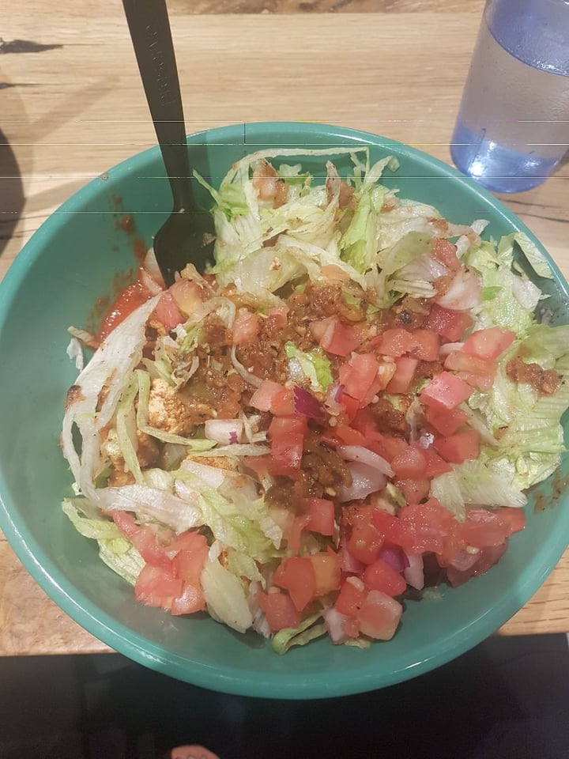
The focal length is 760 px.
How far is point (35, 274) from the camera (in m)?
0.299
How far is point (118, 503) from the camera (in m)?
0.288
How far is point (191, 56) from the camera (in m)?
0.413
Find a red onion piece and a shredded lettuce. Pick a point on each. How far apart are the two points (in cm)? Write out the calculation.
Red onion piece: at (362, 482), depth: about 27.9 cm
Shredded lettuce: at (476, 487), depth: about 28.4 cm
Gap in the image plane: about 4.3 cm
Depth gap = 28.4 - 27.9 = 0.5 cm
Straight-line distance = sqrt(gap in the image plane^2 + depth gap^2) = sqrt(4.3^2 + 0.5^2) = 4.3 cm
